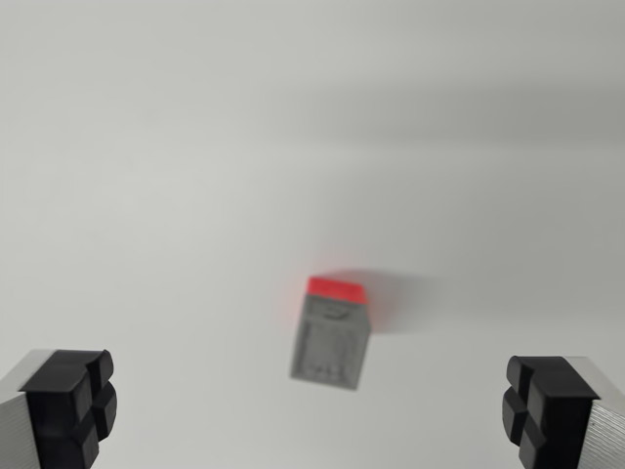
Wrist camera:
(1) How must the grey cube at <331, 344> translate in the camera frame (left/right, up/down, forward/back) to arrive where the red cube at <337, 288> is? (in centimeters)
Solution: Right 0.7 cm; up 3.4 cm; forward 8.1 cm.
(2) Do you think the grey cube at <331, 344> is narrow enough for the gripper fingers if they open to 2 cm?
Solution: No.
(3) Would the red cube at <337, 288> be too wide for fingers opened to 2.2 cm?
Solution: Yes.
